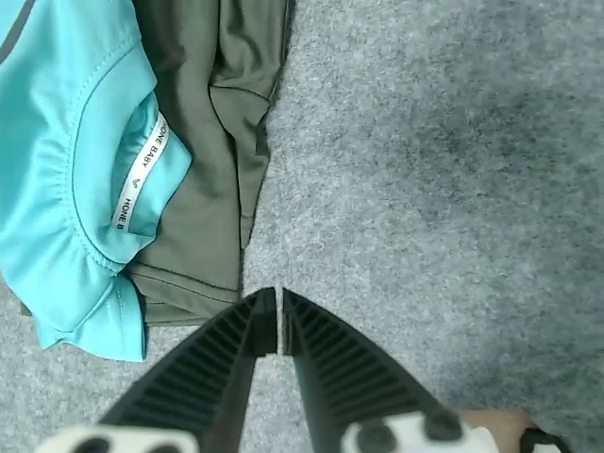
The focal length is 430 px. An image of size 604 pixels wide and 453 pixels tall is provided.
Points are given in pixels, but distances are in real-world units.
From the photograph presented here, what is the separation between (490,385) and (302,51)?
19.8cm

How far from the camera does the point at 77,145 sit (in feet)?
0.665

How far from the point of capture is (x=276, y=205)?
23.7 centimetres

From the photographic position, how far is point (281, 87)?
0.232 m

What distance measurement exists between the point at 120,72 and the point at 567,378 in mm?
259

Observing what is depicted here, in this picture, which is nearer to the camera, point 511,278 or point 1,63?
point 1,63

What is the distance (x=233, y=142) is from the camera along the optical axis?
0.233 m

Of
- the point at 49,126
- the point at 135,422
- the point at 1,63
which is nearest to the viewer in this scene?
the point at 135,422

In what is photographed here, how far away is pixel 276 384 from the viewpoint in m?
0.243

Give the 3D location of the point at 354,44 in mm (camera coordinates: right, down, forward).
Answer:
(28, -95, 222)

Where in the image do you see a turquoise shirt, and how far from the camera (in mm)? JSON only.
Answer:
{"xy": [71, 161], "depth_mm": 205}

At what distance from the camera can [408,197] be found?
22.2 centimetres

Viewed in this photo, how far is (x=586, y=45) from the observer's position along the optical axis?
200 millimetres

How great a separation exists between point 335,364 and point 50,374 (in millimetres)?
255

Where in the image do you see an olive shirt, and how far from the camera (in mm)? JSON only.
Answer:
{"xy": [203, 142], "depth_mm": 234}

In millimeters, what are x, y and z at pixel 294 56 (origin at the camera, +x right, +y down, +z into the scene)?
(-3, -92, 228)

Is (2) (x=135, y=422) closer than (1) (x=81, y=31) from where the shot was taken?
Yes

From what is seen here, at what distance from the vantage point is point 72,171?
20.6 centimetres

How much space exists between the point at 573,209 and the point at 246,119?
16.7 cm
